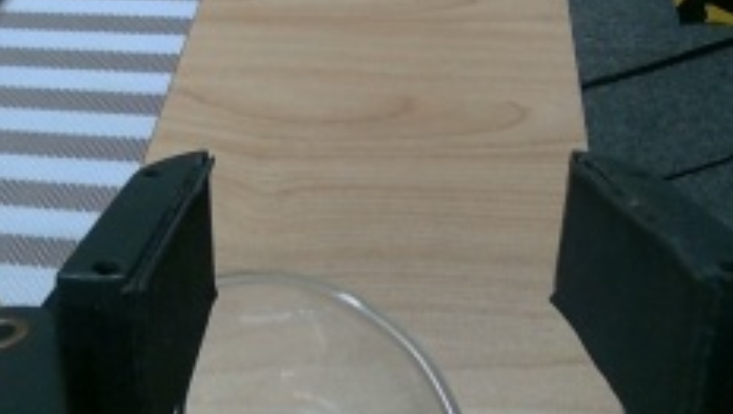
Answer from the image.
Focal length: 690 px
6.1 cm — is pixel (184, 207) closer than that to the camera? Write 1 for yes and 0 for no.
0
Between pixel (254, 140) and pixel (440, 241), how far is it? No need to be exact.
8 cm
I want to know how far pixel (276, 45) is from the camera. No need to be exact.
28 cm
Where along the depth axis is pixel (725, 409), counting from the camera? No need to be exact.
7 cm
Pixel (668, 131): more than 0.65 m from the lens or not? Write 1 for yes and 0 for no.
1
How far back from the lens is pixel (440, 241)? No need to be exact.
23 cm
